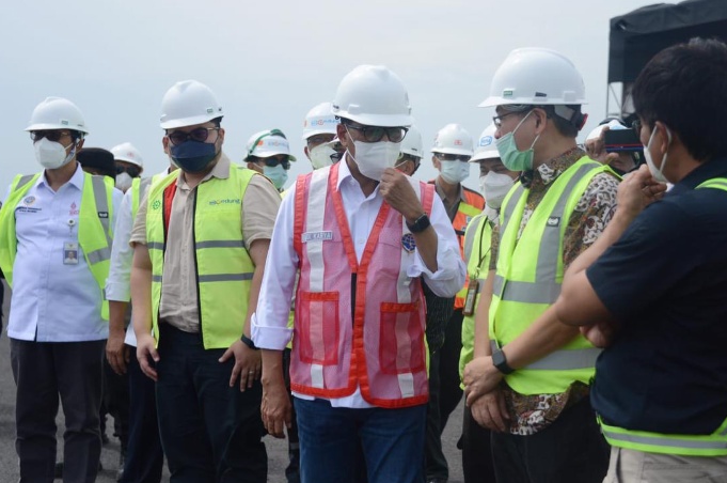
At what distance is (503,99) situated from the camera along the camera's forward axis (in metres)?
3.19

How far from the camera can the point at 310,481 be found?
11.2 ft

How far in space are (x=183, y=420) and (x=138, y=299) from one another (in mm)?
640

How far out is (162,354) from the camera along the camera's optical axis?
4.25 m

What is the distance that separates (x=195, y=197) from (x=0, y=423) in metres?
4.78

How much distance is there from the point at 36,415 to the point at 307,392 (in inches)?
95.1

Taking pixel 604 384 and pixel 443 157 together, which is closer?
pixel 604 384

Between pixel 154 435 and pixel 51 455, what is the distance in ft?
3.07

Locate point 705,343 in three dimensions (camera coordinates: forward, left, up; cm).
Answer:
(224, -85, -25)

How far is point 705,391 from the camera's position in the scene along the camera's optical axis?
225cm

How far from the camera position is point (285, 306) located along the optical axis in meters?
3.60

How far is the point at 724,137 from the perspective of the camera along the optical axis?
7.64 feet

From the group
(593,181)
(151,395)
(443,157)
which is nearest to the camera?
(593,181)

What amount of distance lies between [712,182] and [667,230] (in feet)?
0.66

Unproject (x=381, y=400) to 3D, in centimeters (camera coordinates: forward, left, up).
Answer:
(334, -7, -58)

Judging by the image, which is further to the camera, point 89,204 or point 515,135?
point 89,204

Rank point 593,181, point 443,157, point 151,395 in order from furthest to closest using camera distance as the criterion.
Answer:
1. point 443,157
2. point 151,395
3. point 593,181

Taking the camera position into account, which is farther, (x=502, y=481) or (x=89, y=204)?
(x=89, y=204)

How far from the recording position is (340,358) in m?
3.37

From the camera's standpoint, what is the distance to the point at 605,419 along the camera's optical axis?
2423 millimetres

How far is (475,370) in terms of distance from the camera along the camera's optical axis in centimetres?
311

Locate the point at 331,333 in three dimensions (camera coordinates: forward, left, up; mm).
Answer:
(3390, 119, -345)

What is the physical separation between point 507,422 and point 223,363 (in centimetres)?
154
